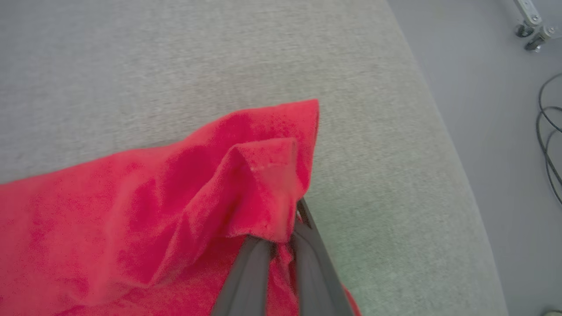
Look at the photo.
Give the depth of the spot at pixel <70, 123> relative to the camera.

The spot at pixel <70, 123> sits about 147 millimeters away.

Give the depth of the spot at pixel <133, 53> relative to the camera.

The spot at pixel <133, 53> sits about 167 millimeters away.

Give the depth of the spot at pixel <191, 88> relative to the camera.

The spot at pixel <191, 88> sits about 161 millimeters away.

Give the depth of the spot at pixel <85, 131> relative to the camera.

The spot at pixel <85, 131> sits about 146 millimeters away.

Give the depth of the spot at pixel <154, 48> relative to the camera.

The spot at pixel <154, 48> sits about 169 millimeters away.

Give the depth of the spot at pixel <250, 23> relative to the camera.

The spot at pixel <250, 23> sits about 185 millimeters away.

